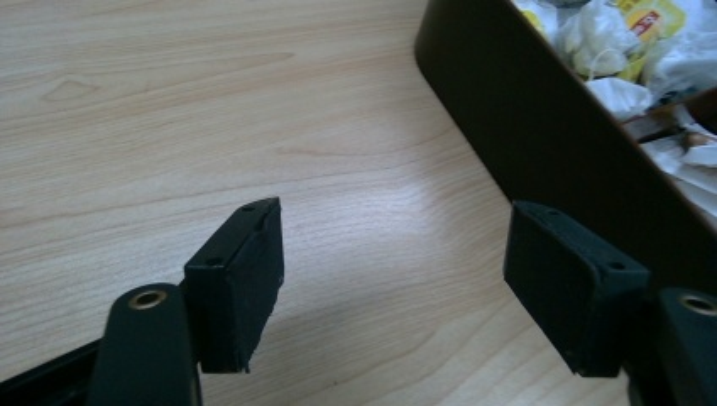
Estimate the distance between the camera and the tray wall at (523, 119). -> Approx. 14.9cm
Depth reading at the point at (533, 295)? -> Approx. 8.5cm
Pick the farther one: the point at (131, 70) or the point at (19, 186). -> The point at (131, 70)
